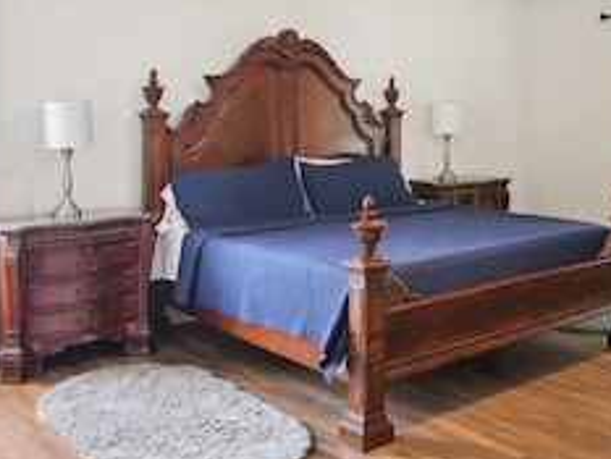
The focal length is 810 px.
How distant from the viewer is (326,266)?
369 cm

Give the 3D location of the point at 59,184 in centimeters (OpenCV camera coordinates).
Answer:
(-135, -28, 485)

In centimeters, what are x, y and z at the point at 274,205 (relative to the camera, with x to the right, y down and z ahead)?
(-16, -16, 501)

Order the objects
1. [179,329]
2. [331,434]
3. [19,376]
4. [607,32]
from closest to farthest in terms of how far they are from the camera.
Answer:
[331,434] → [19,376] → [179,329] → [607,32]

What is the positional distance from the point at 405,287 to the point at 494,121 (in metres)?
3.69

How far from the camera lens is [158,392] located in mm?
4053

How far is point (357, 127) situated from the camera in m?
5.82

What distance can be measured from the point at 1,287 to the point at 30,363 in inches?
16.0

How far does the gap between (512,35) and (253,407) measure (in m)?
4.44

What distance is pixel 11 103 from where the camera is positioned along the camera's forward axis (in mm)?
4637

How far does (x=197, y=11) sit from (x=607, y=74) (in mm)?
3360

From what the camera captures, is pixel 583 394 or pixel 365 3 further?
pixel 365 3

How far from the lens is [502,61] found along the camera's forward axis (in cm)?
681

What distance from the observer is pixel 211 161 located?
5.19 metres

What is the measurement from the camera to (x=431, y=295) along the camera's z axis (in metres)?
3.66

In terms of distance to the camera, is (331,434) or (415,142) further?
(415,142)

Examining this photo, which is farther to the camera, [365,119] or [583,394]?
[365,119]

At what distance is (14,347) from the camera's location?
433cm

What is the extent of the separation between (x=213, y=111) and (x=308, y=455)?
2526mm

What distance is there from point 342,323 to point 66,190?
2048mm

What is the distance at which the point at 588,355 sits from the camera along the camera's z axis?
4346 mm

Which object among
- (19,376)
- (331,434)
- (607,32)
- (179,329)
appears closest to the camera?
(331,434)

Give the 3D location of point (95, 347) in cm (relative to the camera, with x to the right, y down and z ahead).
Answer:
(-111, 61, 482)
